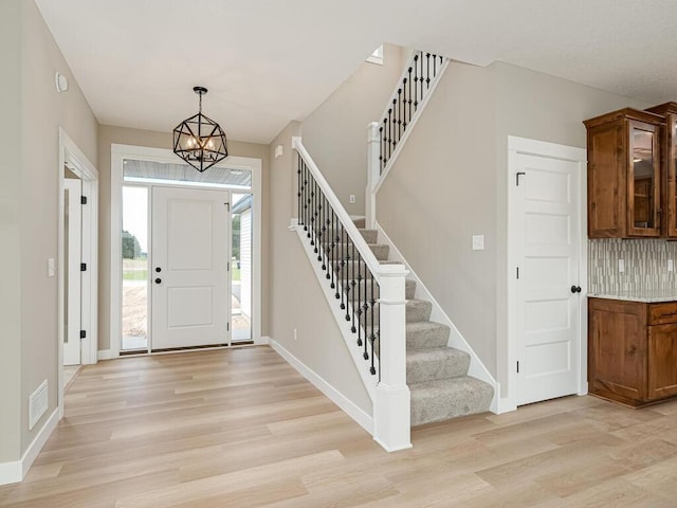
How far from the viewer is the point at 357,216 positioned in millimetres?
5582

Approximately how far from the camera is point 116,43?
293 cm

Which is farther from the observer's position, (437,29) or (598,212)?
(598,212)

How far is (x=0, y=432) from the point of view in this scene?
2184 mm

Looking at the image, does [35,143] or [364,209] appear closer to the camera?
[35,143]

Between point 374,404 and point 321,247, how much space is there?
1702 millimetres

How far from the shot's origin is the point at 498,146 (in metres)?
3.15

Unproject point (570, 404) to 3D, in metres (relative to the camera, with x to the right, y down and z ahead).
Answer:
(1.93, 1.25, 3.38)

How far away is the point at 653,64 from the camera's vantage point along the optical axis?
10.6 ft

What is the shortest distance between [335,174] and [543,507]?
4.45 meters

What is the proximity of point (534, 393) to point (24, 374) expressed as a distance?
3590mm

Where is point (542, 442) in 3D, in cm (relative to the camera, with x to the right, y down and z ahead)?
(135, 125, 269)

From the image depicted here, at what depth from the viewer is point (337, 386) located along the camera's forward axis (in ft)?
11.1

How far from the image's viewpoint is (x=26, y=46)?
233 centimetres

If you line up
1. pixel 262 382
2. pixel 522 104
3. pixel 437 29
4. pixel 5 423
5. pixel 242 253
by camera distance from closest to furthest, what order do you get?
pixel 5 423, pixel 437 29, pixel 522 104, pixel 262 382, pixel 242 253

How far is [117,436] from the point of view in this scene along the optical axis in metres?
2.77

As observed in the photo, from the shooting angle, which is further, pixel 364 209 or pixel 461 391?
pixel 364 209

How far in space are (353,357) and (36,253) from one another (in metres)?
2.19

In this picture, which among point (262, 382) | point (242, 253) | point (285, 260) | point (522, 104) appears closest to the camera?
point (522, 104)

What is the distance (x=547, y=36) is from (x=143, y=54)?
2.94 metres

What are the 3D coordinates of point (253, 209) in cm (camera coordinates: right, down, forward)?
(-116, -61, 557)

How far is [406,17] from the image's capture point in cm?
258

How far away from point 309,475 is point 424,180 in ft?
9.04
